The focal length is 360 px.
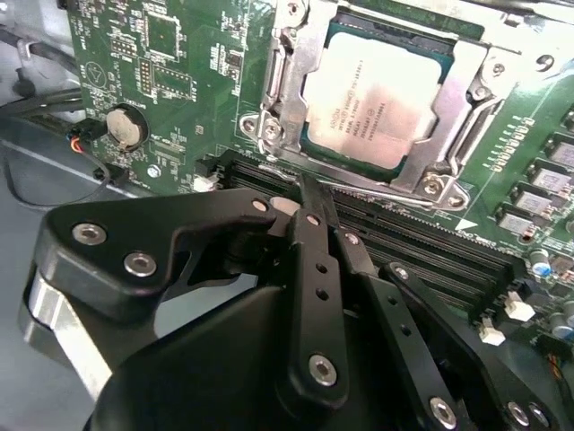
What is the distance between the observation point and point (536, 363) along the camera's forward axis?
17.1cm

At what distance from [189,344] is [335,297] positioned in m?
0.035

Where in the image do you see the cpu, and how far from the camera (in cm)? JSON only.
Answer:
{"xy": [381, 102], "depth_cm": 12.8}

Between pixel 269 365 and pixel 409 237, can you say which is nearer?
pixel 269 365

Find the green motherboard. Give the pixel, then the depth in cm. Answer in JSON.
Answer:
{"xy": [171, 63], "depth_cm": 15.8}

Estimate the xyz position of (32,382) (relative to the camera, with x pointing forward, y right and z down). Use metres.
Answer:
(0.128, -0.092, 0.061)

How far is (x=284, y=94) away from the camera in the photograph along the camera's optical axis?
14.1 centimetres

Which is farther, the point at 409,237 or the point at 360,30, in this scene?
the point at 409,237

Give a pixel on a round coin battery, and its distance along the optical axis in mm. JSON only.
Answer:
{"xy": [126, 126], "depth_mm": 180}

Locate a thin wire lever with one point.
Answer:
(378, 193)

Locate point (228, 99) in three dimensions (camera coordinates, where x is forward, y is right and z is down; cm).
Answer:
(15.8, -2.6, -5.1)

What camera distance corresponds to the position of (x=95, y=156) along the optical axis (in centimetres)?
19.8

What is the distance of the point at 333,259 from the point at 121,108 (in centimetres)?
14.0

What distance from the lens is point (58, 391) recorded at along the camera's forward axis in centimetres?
12.8

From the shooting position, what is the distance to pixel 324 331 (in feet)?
0.234

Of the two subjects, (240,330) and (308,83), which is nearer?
(240,330)

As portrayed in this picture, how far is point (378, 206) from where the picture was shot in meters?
0.161

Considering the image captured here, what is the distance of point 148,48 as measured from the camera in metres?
0.158

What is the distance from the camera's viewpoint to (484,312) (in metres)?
0.159

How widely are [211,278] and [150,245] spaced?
0.035 metres

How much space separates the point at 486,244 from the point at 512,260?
0.039 feet
